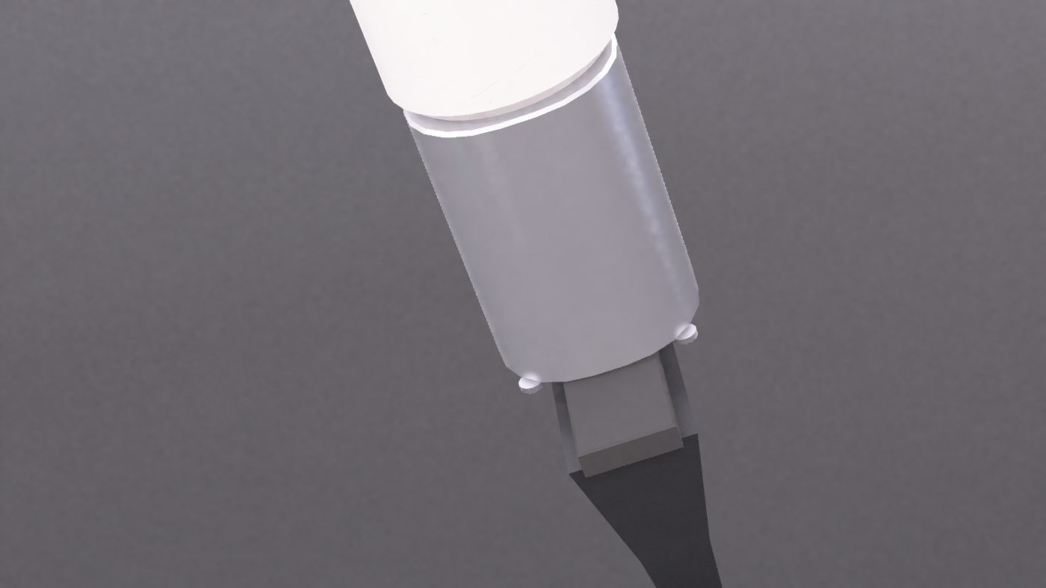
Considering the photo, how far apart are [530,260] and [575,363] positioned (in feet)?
0.080

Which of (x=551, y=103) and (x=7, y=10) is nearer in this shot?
(x=551, y=103)

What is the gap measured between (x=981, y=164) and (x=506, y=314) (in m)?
1.059

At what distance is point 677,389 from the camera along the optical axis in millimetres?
424

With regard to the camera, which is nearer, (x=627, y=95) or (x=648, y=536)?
(x=627, y=95)

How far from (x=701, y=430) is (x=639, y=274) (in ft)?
2.211

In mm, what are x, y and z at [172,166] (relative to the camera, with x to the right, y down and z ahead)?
(-227, -83, 1459)

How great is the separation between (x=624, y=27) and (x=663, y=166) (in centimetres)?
33.1

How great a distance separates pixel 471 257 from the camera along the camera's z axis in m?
0.416

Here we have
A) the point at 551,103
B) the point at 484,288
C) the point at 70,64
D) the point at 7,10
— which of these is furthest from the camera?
the point at 7,10

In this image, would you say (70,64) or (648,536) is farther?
(70,64)

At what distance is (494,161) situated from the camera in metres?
0.398

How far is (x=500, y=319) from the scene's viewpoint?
1.388ft

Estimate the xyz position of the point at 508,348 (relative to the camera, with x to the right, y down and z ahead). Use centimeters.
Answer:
(-0.3, 1.0, 42.8)

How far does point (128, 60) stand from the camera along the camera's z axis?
1.686 meters

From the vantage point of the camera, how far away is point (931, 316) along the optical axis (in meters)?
1.207

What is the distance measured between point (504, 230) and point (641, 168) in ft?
0.090

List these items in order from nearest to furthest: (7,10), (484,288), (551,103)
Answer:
(551,103), (484,288), (7,10)

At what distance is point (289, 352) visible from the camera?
1177mm

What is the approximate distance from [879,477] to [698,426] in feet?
0.319

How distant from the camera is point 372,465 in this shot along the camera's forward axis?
1053 mm

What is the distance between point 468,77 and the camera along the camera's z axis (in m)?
0.389

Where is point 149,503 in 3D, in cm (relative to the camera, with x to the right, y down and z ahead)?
(-16.9, 9.5, 102.2)
